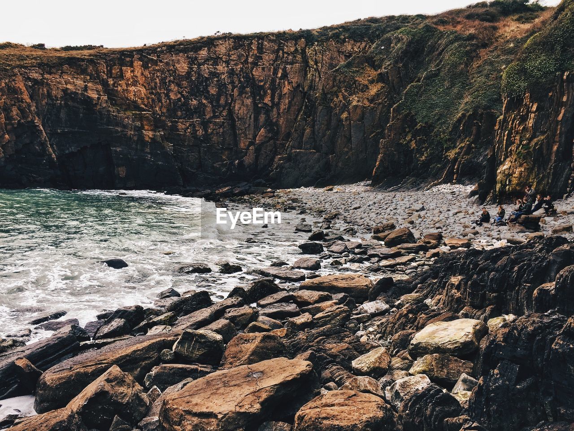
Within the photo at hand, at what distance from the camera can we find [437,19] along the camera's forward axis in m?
45.4

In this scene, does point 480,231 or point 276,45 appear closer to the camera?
point 480,231

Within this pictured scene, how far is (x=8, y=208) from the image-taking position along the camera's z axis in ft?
97.2

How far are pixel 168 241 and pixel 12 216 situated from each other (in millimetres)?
14793

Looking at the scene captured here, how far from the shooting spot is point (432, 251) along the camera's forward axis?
1433 cm

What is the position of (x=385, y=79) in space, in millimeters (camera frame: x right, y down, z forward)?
(11335, -15673, 43094)

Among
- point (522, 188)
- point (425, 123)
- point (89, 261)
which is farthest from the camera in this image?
point (425, 123)

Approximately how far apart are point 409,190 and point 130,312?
28.0 meters

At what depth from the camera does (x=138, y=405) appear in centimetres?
551

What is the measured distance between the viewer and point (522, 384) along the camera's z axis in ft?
14.1

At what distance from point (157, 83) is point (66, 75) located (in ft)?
37.1

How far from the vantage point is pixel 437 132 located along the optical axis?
34938 mm

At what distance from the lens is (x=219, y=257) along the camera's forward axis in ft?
52.0

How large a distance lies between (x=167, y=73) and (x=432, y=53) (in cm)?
3455

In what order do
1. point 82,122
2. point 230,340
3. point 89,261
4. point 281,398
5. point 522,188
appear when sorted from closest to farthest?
point 281,398, point 230,340, point 89,261, point 522,188, point 82,122

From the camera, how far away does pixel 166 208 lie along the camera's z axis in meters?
33.9

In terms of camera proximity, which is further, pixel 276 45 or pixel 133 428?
pixel 276 45

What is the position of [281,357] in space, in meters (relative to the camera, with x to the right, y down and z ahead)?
(-0.08, 2.33, 6.14)

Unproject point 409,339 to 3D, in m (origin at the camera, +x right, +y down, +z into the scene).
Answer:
(2.16, 2.18, 6.60)

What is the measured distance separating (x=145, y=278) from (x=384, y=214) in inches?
619

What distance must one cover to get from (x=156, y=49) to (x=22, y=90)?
58.0 feet

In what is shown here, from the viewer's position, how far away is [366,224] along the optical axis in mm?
22438

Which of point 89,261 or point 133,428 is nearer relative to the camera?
point 133,428
